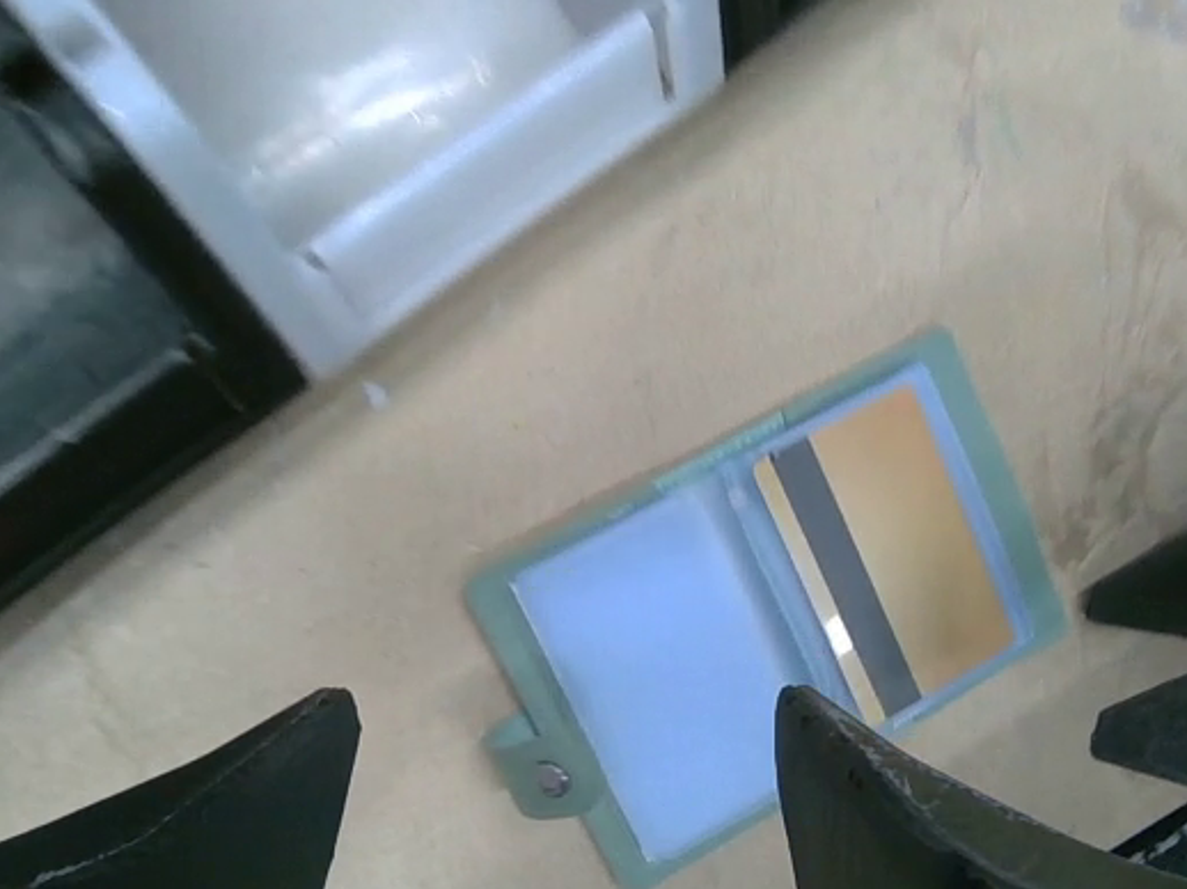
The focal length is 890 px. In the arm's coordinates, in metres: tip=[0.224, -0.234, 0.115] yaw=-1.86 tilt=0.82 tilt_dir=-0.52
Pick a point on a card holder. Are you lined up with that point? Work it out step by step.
Card holder: pixel (842, 551)
Spot straight below the gripper: (494, 634)
Offset right in the picture ≈ 0.101 m
Offset up in the picture ≈ 0.022 m
Picture right, in the arm's axes = (cos(yaw), sin(yaw)) = (cos(-1.86), sin(-1.86)) = (-0.285, -0.958)
Picture up, in the arm's axes = (-sin(yaw), cos(yaw)) = (0.958, -0.285)
Move = offset right * picture right + offset up * picture up = 0.101 * (-0.285, -0.958) + 0.022 * (0.958, -0.285) = (-0.008, -0.103) m
Target = tip + move = (0.224, -0.234) + (-0.008, -0.103) = (0.216, -0.337) m
Distance to move = sqrt((-0.008)^2 + (-0.103)^2) = 0.103 m
Lined up (within 0.02 m)? 0.103 >= 0.02, so no
